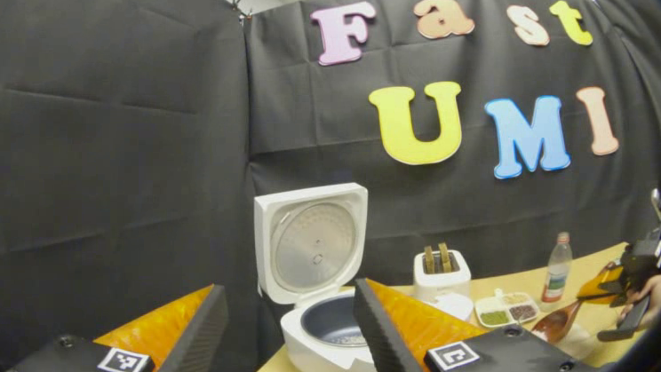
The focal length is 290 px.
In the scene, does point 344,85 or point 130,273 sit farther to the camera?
point 344,85

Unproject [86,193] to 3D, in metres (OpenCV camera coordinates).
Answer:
(-0.624, 0.042, 0.536)

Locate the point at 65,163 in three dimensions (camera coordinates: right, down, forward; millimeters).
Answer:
(-658, -46, 479)

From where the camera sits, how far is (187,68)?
884 millimetres

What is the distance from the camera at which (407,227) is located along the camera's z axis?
1.028 meters

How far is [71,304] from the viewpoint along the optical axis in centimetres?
43.8

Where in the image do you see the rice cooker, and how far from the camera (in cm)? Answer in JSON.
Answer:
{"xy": [333, 351], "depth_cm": 40.1}

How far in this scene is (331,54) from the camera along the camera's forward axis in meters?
1.106

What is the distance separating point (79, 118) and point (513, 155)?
1395mm

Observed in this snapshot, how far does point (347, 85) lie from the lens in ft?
3.537

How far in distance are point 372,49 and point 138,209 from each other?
3.626 feet

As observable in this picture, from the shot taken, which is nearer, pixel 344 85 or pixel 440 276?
pixel 440 276

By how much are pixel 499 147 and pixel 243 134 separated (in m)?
1.043

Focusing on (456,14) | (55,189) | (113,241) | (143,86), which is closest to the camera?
(55,189)

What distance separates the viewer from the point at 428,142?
0.979 m

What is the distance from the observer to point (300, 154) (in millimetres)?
1121

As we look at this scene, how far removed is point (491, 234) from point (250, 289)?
987 mm

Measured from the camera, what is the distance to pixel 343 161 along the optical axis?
1.077m
